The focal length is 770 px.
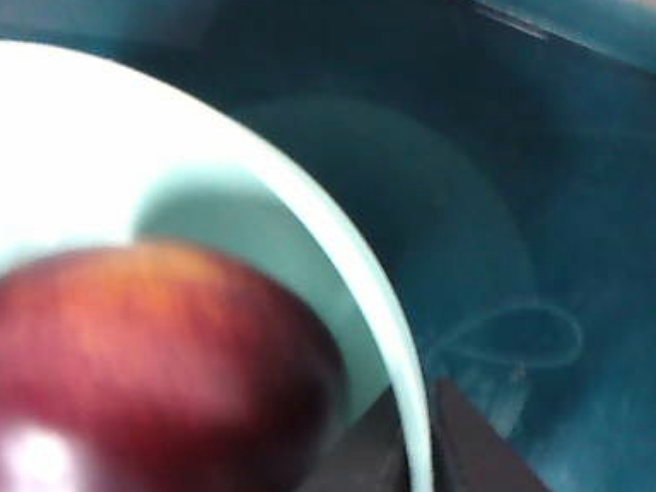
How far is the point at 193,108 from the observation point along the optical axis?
12.0 centimetres

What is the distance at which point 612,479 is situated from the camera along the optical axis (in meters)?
0.14

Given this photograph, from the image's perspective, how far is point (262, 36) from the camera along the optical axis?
157 mm

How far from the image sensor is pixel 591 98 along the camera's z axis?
135 millimetres

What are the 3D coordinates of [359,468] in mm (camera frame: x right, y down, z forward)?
(4, 27, 93)

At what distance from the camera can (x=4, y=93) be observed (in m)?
0.14

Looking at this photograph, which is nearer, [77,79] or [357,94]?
[77,79]

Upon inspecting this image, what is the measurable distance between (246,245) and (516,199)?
0.05 meters

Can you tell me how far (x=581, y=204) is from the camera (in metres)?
0.14

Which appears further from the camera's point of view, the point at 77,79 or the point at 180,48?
the point at 180,48

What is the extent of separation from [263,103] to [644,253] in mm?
80

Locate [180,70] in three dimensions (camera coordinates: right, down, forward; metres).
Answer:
(-0.030, -0.037, 0.164)

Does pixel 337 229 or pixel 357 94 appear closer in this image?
pixel 337 229

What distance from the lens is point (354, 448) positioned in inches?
3.88

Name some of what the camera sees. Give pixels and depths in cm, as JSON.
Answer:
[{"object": "plum", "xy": [130, 421], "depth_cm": 11.9}]

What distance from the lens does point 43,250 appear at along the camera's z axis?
0.538 feet

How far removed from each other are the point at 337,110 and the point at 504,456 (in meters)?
0.08
